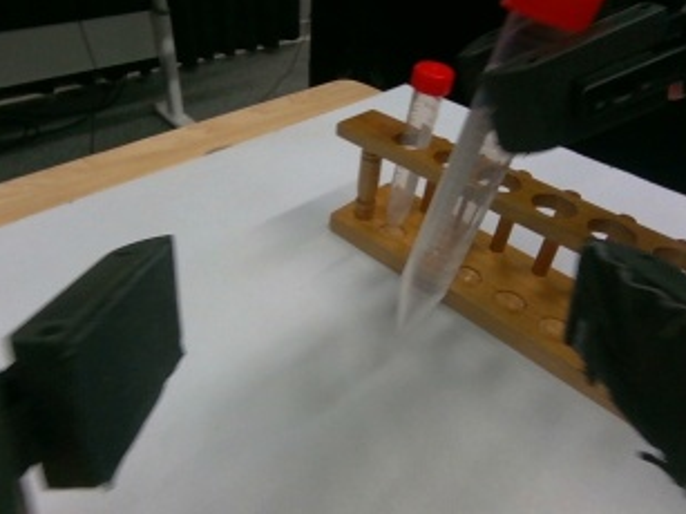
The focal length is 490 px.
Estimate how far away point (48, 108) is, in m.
1.864
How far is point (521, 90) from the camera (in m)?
0.112
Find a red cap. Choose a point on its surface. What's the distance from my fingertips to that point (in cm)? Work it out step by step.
Where the fingertips would meet: at (369, 278), depth: about 11.4 cm
Red cap: at (557, 1), depth: about 10.8 cm
Forward = object depth - fingertip depth = 10.8 - 11.4 = -0.6 cm
Right of the fingertips: about 4.2 cm
Down from the fingertips: about -6.3 cm
Straight-line distance = sqrt(forward^2 + right^2 + down^2) = sqrt((-0.6)^2 + 4.2^2 + (-6.3)^2) = 7.6 cm
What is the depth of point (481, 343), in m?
0.283
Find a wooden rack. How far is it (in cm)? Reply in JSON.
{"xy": [510, 293], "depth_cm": 29.6}
